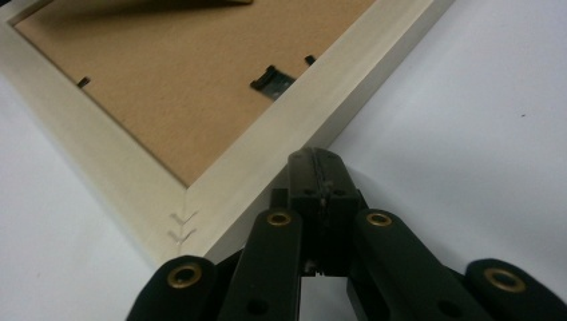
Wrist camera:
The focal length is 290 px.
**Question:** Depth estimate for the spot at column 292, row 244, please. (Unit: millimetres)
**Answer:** roughly 63 millimetres

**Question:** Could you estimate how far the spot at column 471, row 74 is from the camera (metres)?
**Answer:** roughly 0.128 metres

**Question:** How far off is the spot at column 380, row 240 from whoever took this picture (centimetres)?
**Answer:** roughly 6.4 centimetres

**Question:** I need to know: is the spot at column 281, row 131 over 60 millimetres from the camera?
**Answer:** yep

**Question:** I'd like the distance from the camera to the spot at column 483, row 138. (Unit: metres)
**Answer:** roughly 0.112 metres

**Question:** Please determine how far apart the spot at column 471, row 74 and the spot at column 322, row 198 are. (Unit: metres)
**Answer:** roughly 0.102 metres

